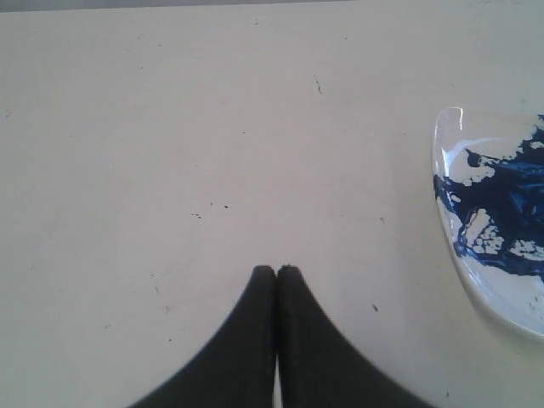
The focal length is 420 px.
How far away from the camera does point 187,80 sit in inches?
17.33

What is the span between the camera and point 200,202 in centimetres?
31.0

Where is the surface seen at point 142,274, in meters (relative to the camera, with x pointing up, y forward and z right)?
(-0.056, 0.262, -0.080)

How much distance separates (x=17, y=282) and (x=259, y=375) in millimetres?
245

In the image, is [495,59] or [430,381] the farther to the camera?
[495,59]

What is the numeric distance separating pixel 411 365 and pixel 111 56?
1.414 feet

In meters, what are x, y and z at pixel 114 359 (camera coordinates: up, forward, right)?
(-0.092, 0.222, -0.082)

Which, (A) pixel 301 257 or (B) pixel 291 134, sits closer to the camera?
(A) pixel 301 257

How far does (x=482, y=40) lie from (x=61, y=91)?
49.0 cm

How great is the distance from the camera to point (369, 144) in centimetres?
36.7

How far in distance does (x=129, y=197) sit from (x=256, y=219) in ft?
0.320

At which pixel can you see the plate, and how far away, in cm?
(450, 140), 35.8 cm

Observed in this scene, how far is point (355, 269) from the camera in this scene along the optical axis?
0.267 metres

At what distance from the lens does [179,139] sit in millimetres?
366

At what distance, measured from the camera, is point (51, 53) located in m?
0.479

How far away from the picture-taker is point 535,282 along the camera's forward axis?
0.854 feet

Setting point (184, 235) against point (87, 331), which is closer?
point (87, 331)

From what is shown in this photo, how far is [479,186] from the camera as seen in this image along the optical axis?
1.058ft
